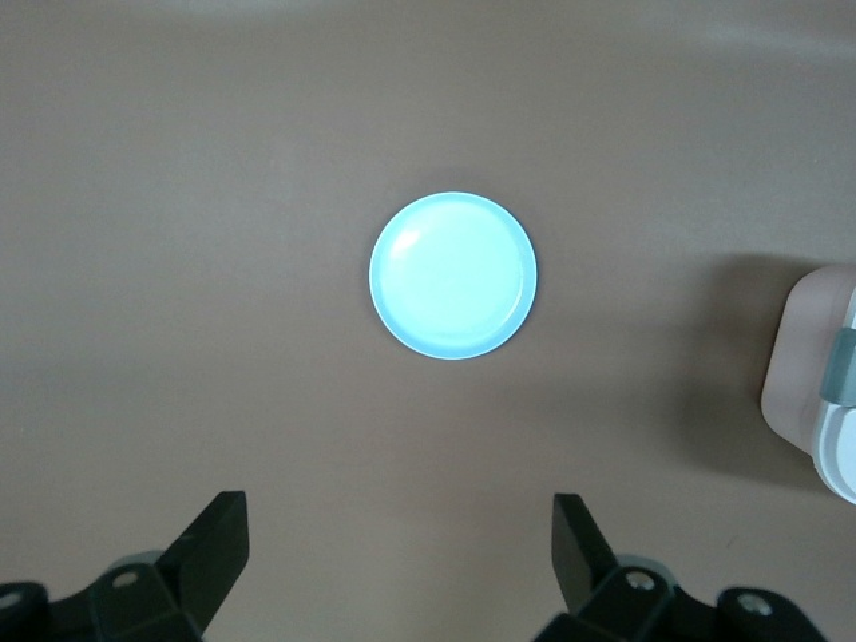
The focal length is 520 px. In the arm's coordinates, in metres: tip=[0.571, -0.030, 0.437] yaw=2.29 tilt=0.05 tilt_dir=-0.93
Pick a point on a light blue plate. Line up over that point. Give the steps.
Light blue plate: at (452, 273)
Spot straight below the gripper: (443, 349)
Gap right in the picture ~ 0.012 m
Gap up in the picture ~ 0.087 m
Picture right, in the arm's axes = (cos(yaw), sin(yaw)) = (cos(2.29), sin(2.29)) = (-0.659, 0.752)
Picture up, in the arm's axes = (-sin(yaw), cos(yaw)) = (-0.752, -0.659)
Move = gap right * picture right + gap up * picture up = 0.012 * (-0.659, 0.752) + 0.087 * (-0.752, -0.659) = (-0.073, -0.048) m
Goal = tip + move = (0.571, -0.030) + (-0.073, -0.048) = (0.498, -0.078) m
Length of the move = sqrt((-0.073)**2 + (-0.048)**2) = 0.087 m
Lined up before the move (within 0.02 m)? 0.087 >= 0.02, so no
